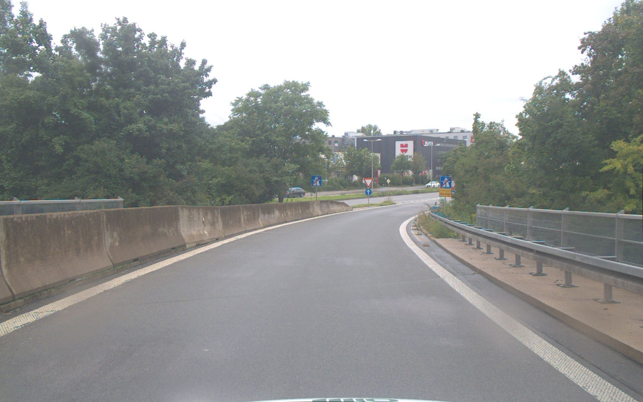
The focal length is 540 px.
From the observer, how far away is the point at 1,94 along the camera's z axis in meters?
18.0

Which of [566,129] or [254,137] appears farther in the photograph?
[254,137]

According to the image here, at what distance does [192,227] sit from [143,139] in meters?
4.51

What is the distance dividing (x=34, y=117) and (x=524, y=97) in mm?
14292

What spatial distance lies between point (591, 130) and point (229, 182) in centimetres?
2135

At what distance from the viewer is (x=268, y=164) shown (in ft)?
111

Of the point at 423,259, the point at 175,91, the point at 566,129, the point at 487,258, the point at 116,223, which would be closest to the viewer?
the point at 116,223

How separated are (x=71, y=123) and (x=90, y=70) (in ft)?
7.08

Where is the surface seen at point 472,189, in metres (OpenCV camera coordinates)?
(7.72, -0.44, 28.77)

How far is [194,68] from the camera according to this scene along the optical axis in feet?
64.7

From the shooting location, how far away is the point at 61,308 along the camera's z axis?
7.02 meters

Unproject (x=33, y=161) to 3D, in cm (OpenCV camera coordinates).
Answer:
(-997, -118, 1840)

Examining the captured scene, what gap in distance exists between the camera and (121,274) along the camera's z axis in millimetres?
9774

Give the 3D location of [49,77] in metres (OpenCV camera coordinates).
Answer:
(-8.45, -3.48, 16.47)

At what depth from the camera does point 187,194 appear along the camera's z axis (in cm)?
1704

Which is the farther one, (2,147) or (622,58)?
(2,147)

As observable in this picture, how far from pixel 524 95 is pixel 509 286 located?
9.02 m

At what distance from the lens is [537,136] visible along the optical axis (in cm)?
1638

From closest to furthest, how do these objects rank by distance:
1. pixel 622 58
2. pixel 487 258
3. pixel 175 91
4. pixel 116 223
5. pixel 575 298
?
pixel 575 298 < pixel 116 223 < pixel 487 258 < pixel 622 58 < pixel 175 91

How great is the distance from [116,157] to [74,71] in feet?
8.87

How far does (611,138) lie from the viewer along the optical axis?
15.7 metres

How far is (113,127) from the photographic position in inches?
665
